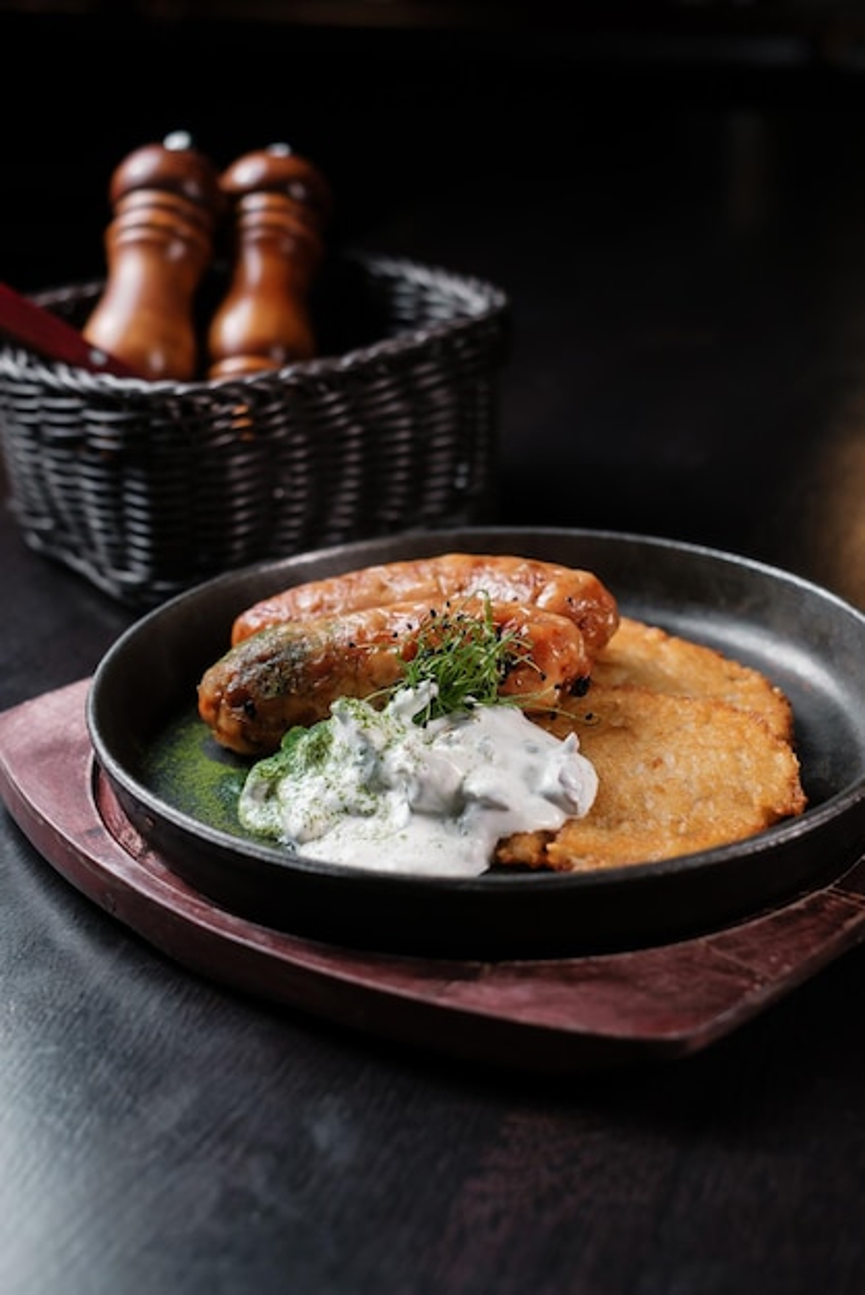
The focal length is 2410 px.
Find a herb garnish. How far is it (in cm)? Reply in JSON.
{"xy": [462, 658], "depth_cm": 70.8}
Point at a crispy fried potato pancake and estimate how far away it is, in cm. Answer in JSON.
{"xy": [669, 758], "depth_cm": 71.0}
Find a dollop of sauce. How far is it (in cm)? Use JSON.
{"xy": [416, 787], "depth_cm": 66.7}
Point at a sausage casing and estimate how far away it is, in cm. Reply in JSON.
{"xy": [369, 667], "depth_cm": 72.8}
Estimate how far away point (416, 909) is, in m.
0.636
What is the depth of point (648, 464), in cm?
107.5
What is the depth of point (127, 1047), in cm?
65.0
